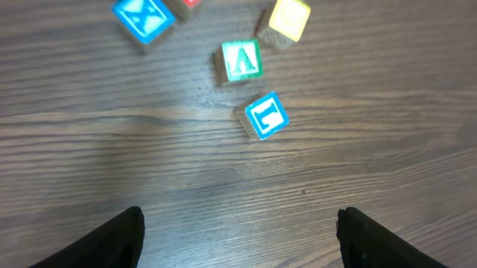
> How far is the yellow block near x=291, y=14 from my fingertips? Use a full sentence.
The yellow block near x=291, y=14 is located 6.8 in from the end effector's fingertips.
> Would the blue block near x=265, y=112 remain out ahead of the end effector after it moves 7 in forward? Yes or no?
No.
> Do we move right or left to line up with the blue block near x=265, y=112? Use a full sentence.
To center on the blue block near x=265, y=112, the arm must translate right.
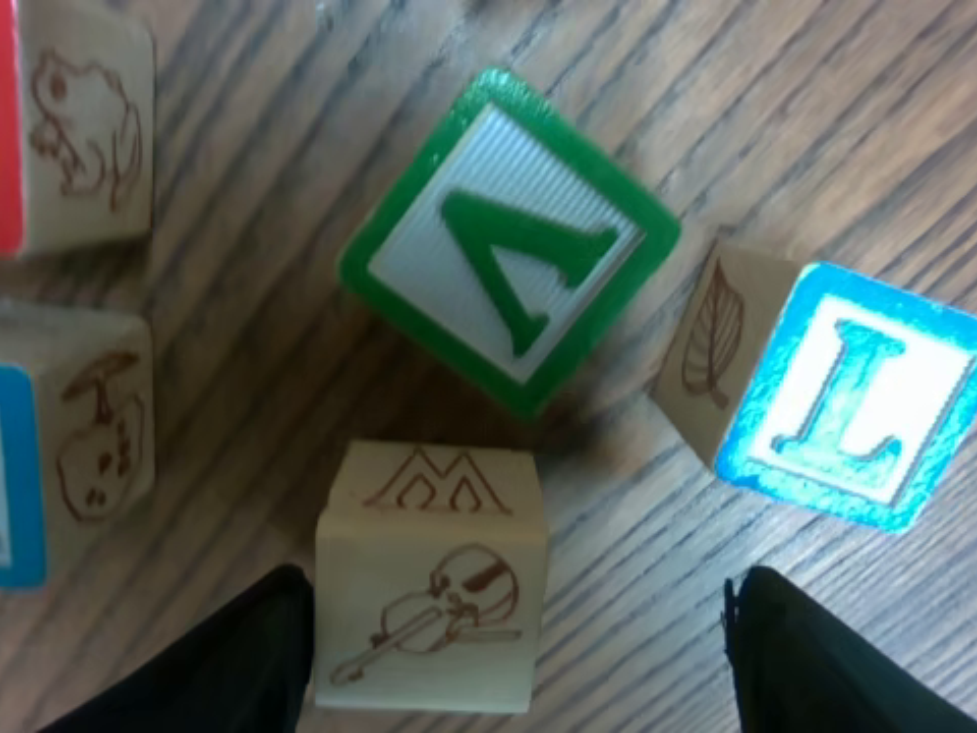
> How far is the blue block near x=880, y=367 from my fingertips? Use a full sentence.
The blue block near x=880, y=367 is located 2.3 in from the end effector's fingertips.
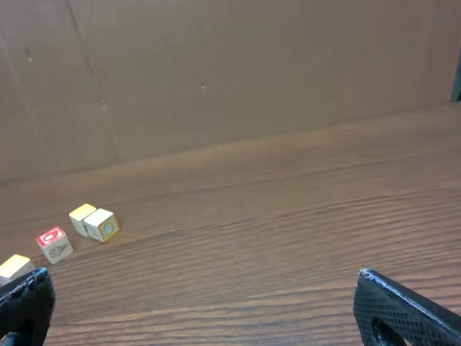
> How far is the yellow block near x=17, y=260 from my fingertips? Use a full sentence.
The yellow block near x=17, y=260 is located 13.9 in from the end effector's fingertips.
